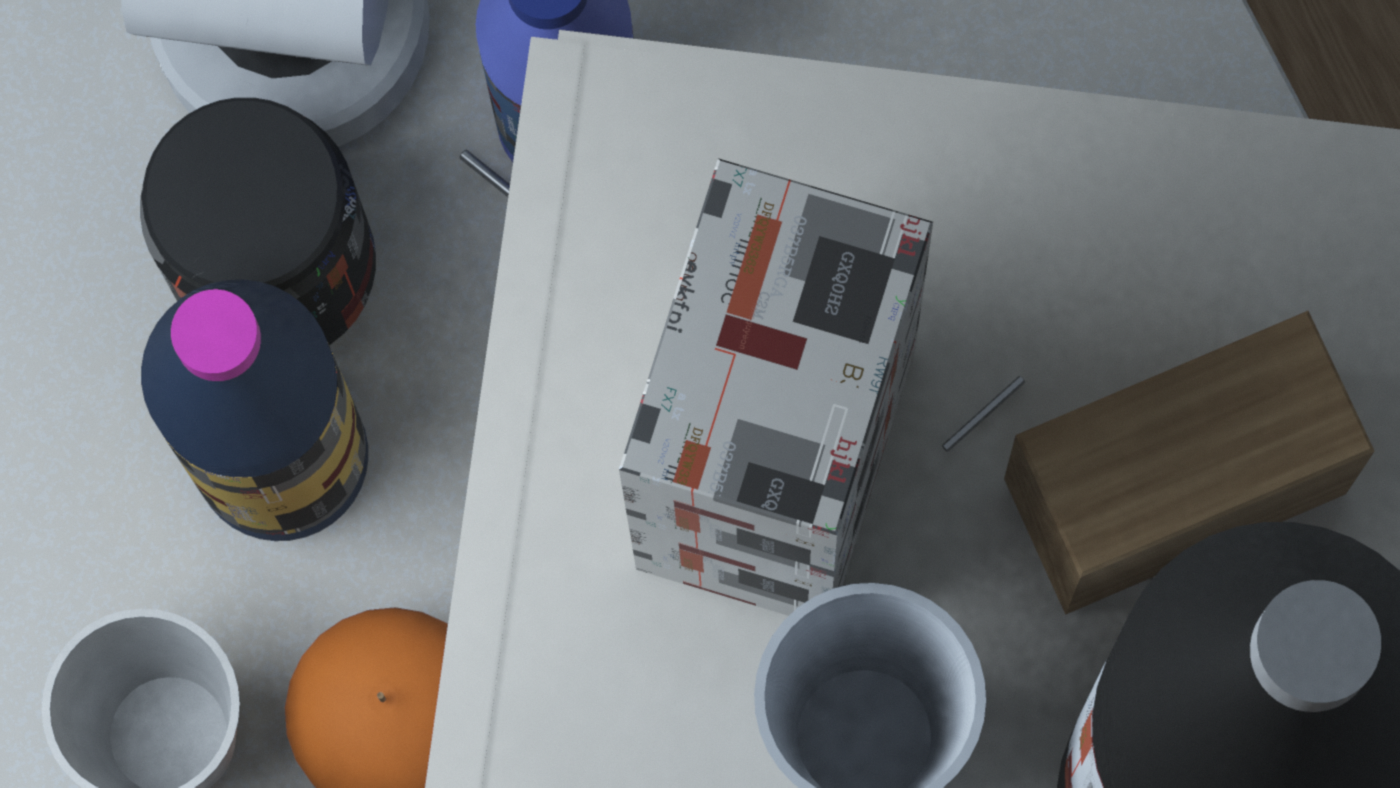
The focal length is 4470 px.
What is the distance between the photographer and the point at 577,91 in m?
1.436

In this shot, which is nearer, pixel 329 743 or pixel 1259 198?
pixel 1259 198

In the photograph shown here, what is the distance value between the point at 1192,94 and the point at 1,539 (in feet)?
1.668

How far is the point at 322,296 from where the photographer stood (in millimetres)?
1712

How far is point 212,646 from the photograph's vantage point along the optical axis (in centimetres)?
167.6

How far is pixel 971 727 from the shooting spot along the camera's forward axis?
1.302 m

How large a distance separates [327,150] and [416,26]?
4.48 inches

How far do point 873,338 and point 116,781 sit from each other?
566mm

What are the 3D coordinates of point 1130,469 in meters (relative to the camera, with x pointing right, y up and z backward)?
(0.129, -0.023, -1.335)

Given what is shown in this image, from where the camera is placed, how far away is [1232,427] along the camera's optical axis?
4.389ft

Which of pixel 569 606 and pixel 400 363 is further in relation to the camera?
pixel 400 363

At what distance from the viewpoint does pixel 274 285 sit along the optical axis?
1674mm

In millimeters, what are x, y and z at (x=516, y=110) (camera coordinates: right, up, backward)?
(-70, 108, -1702)

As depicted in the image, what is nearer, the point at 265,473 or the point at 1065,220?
the point at 1065,220

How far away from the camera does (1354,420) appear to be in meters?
1.337

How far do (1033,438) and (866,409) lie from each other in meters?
0.107

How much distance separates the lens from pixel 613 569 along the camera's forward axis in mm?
1404
